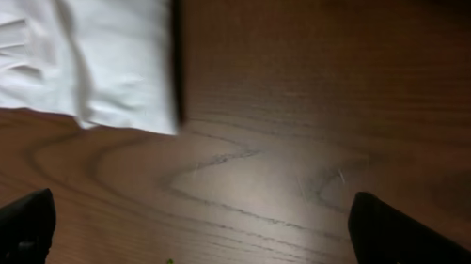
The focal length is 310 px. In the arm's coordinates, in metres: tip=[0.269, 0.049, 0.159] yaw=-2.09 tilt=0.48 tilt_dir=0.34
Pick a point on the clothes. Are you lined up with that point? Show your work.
Clothes: pixel (92, 47)
Where the gripper would land: (278, 121)
Gap right in the picture: about -0.164 m
Gap up in the picture: about 0.061 m
Picture right, in the arm's axes = (cos(yaw), sin(yaw)) = (cos(-2.09), sin(-2.09)) = (-0.496, -0.868)
Picture up, in the arm's axes = (-sin(yaw), cos(yaw)) = (0.868, -0.496)
Move = gap right * picture right + gap up * picture up = -0.164 * (-0.496, -0.868) + 0.061 * (0.868, -0.496) = (0.134, 0.112) m
Goal = tip + move = (0.269, 0.049) + (0.134, 0.112) = (0.403, 0.161) m
Length of the move = sqrt(0.134^2 + 0.112^2) = 0.175 m
Lined up (within 0.02 m)? 0.175 >= 0.02, so no
